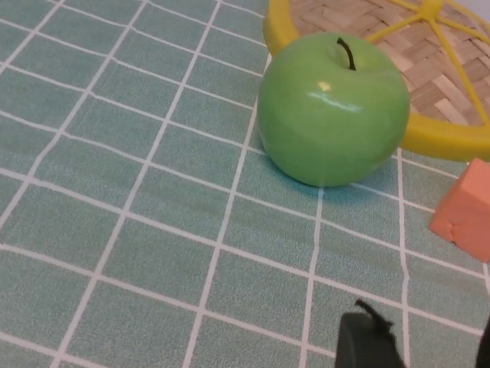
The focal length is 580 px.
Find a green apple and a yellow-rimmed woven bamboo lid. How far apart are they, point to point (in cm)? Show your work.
Green apple: at (334, 99), depth ≈ 28.4 cm
Yellow-rimmed woven bamboo lid: at (473, 80), depth ≈ 40.6 cm
Offset in the image plane ≈ 12.8 cm
Depth offset = 40.6 - 28.4 = 12.2 cm
Distance = √(offset in the image plane² + depth offset²) = √(12.8² + 12.2²) = 17.7 cm
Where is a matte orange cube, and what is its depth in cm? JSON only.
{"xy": [478, 216], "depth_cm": 30.9}
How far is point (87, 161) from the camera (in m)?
0.298
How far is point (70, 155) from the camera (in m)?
0.298
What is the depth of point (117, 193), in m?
0.289
